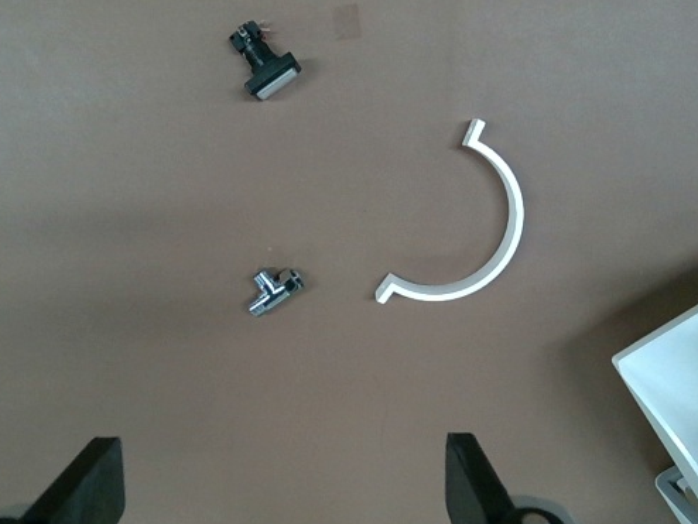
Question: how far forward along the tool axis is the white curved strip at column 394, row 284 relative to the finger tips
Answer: 373mm

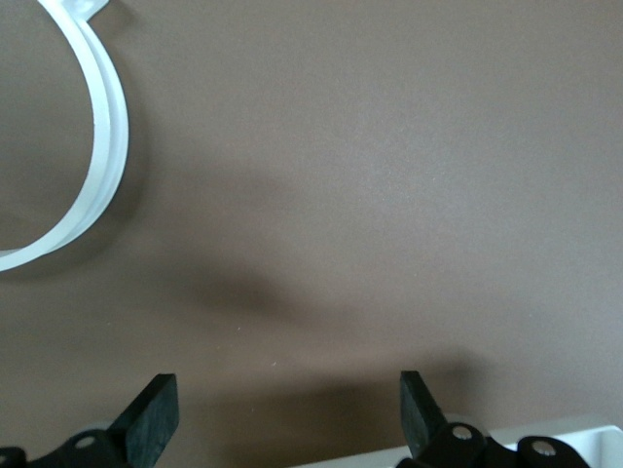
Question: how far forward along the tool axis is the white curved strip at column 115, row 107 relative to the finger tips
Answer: 42mm

